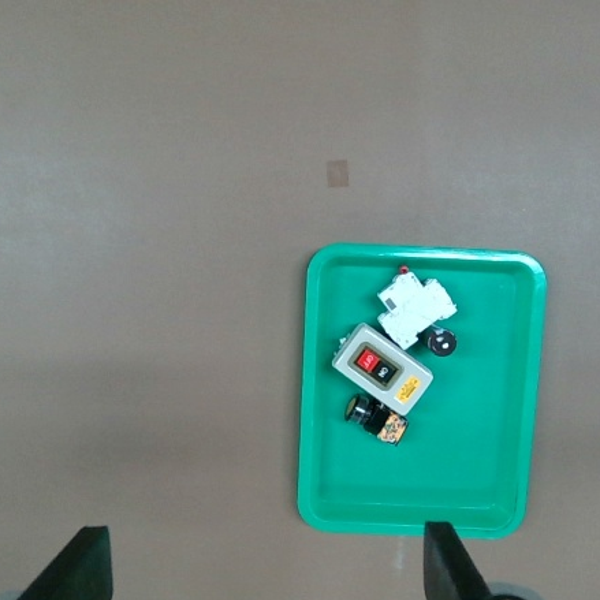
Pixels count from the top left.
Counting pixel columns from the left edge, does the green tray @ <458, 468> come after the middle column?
yes
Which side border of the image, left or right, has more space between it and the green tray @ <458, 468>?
left
